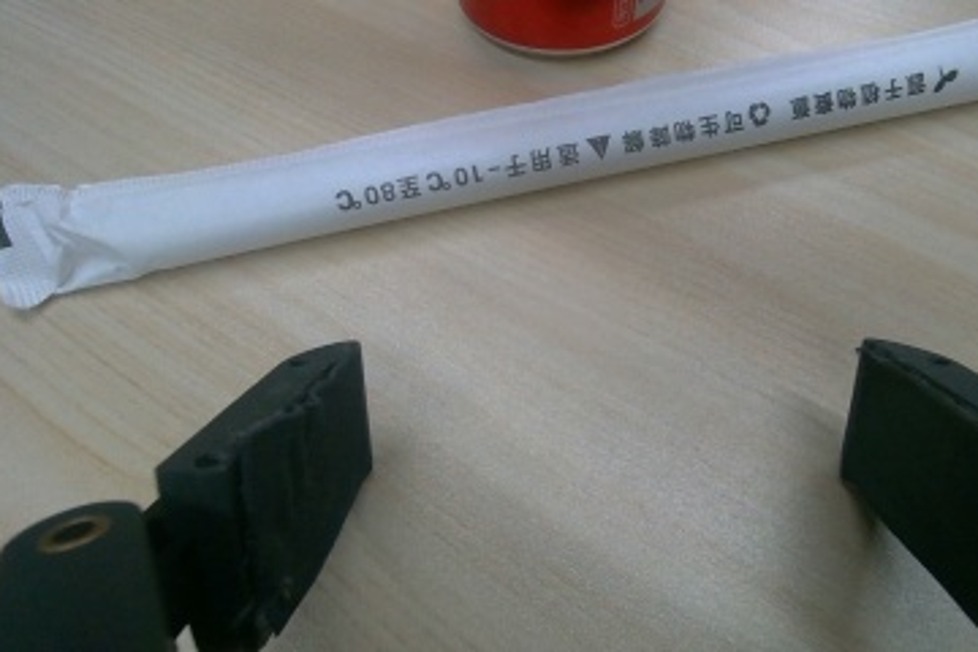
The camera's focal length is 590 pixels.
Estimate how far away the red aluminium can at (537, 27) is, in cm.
14.9
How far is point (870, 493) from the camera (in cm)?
8.8
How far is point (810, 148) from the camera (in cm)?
13.8
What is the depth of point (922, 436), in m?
0.07
